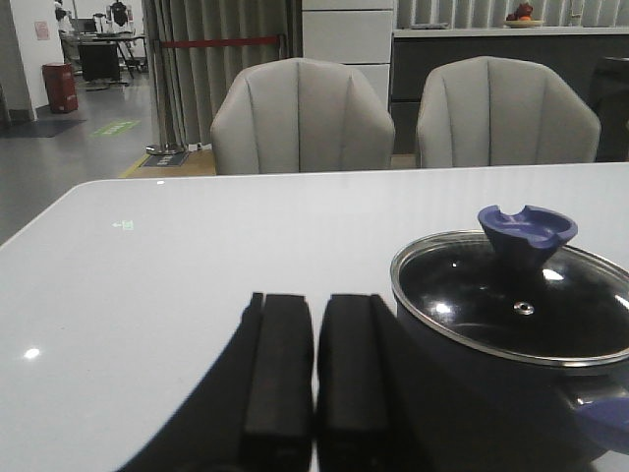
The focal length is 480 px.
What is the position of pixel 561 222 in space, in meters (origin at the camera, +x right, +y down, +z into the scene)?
(0.166, 0.006, 0.327)

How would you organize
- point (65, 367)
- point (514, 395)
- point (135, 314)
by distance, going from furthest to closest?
point (135, 314), point (65, 367), point (514, 395)

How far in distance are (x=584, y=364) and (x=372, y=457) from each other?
0.759 ft

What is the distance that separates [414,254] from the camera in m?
0.39

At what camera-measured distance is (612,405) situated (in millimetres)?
246

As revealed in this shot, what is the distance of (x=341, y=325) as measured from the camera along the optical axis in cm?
10.2

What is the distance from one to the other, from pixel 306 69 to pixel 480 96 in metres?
0.49

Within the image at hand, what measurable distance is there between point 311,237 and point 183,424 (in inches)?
21.87

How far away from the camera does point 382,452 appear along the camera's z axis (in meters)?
0.08

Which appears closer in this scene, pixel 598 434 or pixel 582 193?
pixel 598 434

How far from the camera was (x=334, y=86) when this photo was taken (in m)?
1.32

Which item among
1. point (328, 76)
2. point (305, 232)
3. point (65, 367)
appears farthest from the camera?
point (328, 76)

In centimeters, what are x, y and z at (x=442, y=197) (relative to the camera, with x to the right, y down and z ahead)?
(20.1, -2.7, 76.1)

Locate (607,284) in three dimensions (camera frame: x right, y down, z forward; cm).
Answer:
(20.1, 4.8, 33.4)

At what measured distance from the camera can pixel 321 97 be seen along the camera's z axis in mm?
1334

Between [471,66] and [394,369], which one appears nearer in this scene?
[394,369]

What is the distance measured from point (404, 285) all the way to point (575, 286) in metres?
0.11

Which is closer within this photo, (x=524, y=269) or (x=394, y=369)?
(x=394, y=369)

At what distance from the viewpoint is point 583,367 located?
0.26m

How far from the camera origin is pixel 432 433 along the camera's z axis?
6.8cm

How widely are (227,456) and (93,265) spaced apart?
552 millimetres

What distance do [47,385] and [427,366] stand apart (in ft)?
1.26

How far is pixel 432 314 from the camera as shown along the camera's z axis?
30.9 centimetres
